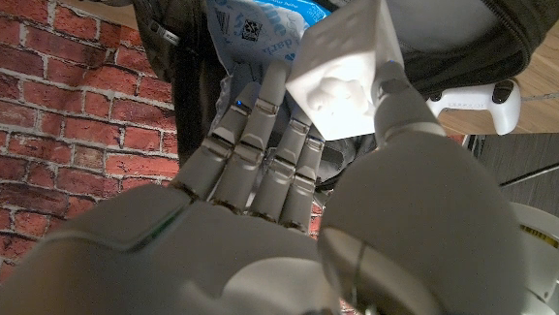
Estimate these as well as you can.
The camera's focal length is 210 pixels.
[request] i need the depth for the blue-and-white printed pouch @ (263, 17)
Use inches. Answer in JSON.
[reply] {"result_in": 9.9}
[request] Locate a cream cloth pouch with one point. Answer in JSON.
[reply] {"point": null}
